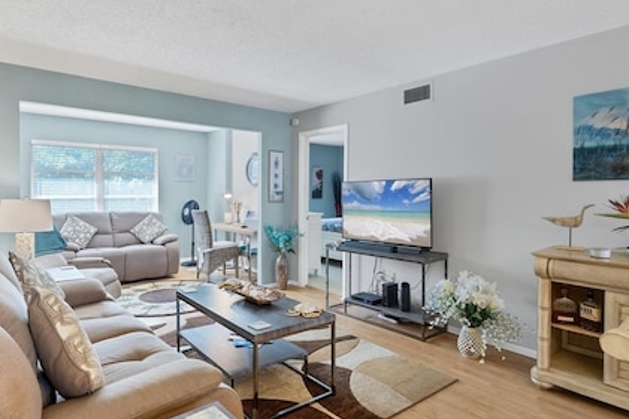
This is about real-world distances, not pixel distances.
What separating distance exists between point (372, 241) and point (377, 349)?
117 cm

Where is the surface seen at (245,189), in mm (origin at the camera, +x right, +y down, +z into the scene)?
(-1373, -409, 7326)

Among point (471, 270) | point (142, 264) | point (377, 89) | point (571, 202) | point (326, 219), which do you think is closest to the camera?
point (571, 202)

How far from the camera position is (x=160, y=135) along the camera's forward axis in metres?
6.86

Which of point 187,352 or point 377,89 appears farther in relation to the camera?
point 377,89

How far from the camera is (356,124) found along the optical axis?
178 inches

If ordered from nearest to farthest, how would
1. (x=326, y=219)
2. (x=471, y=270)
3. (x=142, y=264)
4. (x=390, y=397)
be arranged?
(x=390, y=397)
(x=471, y=270)
(x=142, y=264)
(x=326, y=219)

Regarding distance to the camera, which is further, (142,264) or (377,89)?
(142,264)

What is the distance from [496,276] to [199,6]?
3143mm

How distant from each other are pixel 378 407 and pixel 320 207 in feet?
20.3

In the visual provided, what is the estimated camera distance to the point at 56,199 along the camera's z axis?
19.2 feet

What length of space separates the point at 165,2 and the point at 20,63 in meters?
1.99

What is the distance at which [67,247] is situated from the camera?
15.7 feet

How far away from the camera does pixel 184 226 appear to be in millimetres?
7248

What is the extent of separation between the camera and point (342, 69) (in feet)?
11.5

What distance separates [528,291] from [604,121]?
1.39 metres

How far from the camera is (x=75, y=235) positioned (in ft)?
17.3

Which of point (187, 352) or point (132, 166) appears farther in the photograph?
point (132, 166)

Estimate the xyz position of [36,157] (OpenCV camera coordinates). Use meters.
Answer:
(-4.37, -0.81, 5.62)

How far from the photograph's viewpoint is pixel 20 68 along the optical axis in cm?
320

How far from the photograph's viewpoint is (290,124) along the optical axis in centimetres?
538

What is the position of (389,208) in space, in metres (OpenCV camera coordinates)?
(0.74, -0.02, 3.94)

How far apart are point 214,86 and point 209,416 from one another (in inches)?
139
